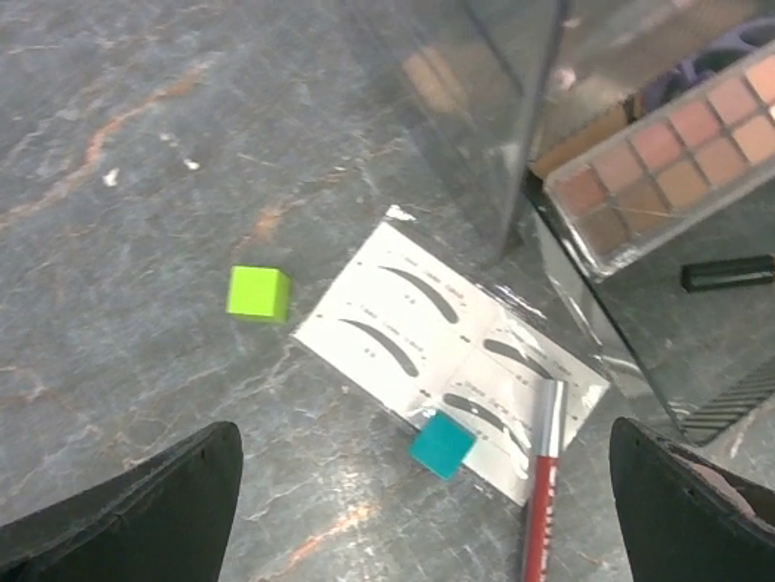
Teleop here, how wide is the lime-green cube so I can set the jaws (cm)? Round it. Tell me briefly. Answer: The real width of the lime-green cube is roughly 3 cm.
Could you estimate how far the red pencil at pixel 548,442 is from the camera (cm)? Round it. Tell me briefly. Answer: The depth of the red pencil at pixel 548,442 is 32 cm.
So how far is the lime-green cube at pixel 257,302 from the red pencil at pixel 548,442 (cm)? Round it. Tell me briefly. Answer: The lime-green cube at pixel 257,302 and the red pencil at pixel 548,442 are 16 cm apart.
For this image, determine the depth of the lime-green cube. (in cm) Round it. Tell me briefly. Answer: From the viewpoint of this photo, the lime-green cube is 33 cm away.
